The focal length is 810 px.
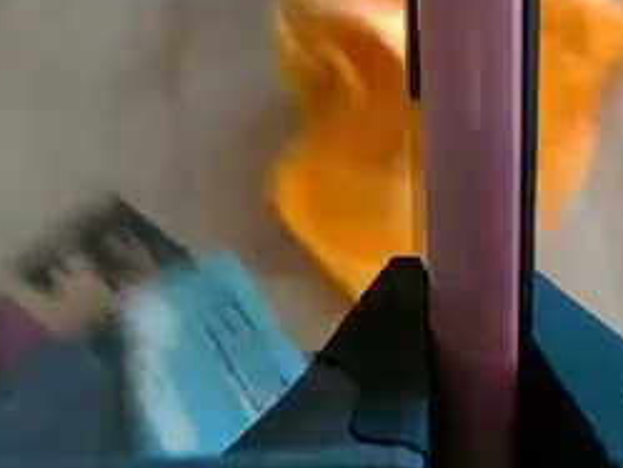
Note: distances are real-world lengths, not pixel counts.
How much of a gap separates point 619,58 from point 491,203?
33.4cm

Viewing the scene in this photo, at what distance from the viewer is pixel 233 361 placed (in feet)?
0.97

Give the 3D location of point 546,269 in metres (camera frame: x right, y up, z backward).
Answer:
(0.099, -0.014, -0.332)

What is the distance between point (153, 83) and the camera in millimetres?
390

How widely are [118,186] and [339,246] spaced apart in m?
0.10

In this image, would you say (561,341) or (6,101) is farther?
(6,101)

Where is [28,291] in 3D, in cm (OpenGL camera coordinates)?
(-10.6, -2.1, -32.5)

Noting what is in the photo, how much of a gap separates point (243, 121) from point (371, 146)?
0.07m

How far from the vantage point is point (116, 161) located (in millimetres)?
365

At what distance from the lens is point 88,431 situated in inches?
11.24

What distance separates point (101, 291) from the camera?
1.056ft

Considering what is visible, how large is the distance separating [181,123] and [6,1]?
126mm

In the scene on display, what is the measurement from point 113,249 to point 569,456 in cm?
28.0

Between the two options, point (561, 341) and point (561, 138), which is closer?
point (561, 341)

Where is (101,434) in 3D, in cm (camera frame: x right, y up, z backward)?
(-6.8, -6.6, -28.5)

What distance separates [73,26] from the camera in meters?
0.41

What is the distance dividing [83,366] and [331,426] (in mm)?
249

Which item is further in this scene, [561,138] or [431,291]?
[561,138]

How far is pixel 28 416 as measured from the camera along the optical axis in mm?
290

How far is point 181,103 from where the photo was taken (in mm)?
383

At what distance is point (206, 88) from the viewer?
38.8 centimetres
